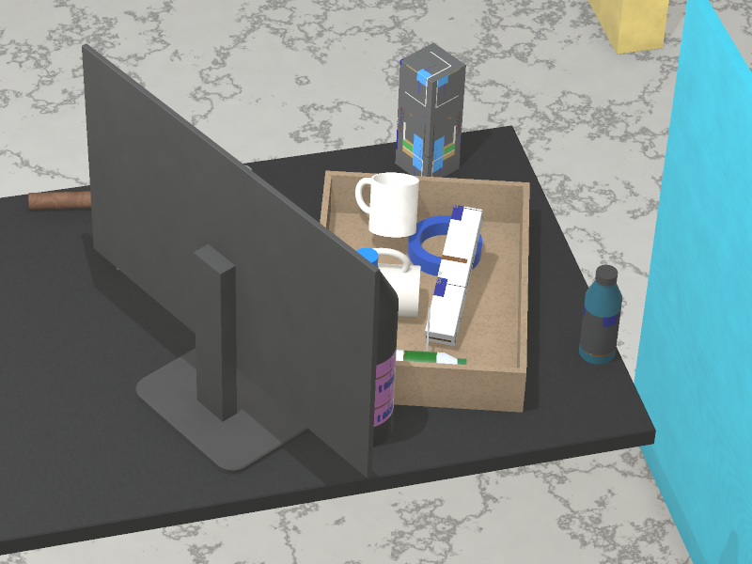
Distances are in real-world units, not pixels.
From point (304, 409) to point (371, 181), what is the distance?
0.49 meters

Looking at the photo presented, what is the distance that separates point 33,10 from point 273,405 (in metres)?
2.11

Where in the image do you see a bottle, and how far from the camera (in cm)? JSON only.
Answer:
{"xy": [601, 317], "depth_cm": 347.8}

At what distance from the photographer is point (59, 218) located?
3.73m

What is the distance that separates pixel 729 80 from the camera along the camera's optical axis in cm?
373.4

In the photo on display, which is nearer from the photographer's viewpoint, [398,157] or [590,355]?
[590,355]

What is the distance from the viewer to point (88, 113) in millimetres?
3376

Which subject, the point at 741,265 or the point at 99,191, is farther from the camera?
the point at 741,265

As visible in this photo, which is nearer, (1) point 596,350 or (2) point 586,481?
(1) point 596,350

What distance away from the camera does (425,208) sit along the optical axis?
12.274 ft

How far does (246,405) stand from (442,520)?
3.061 ft

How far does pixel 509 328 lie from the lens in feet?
11.75

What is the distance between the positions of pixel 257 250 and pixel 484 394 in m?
0.44

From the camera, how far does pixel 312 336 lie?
3182 millimetres

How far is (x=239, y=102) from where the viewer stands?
5.12m

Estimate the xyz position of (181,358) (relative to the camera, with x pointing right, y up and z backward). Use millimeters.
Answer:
(-269, -106, -3508)

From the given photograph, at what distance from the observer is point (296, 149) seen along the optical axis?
5.02 m

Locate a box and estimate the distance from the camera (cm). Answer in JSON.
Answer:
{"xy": [454, 274], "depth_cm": 355.3}

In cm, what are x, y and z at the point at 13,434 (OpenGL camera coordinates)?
(-48.8, -20.6, -340.4)
